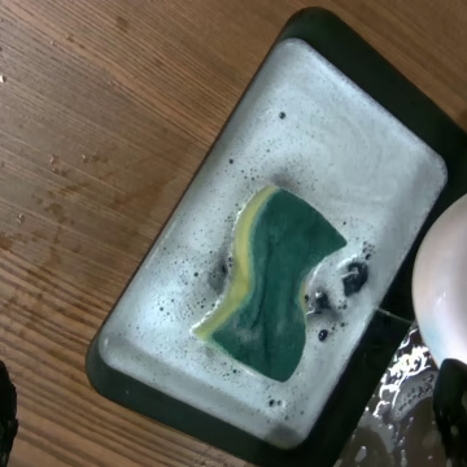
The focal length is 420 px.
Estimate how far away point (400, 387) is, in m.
0.34
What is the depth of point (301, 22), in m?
0.29
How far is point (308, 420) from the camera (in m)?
0.32
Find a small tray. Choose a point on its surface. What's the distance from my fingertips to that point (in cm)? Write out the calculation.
Where the fingertips would meet: at (220, 384), depth ~ 9.5 cm
Small tray: at (335, 134), depth ~ 30.6 cm
Ahead = object depth - fingertip depth = 30.6 - 9.5 = 21.1 cm
Right of the fingertips ~ 8.1 cm
Down from the fingertips ~ -10.7 cm
Distance = sqrt(ahead**2 + right**2 + down**2) = sqrt(21.1**2 + 8.1**2 + (-10.7)**2) = 25.0 cm
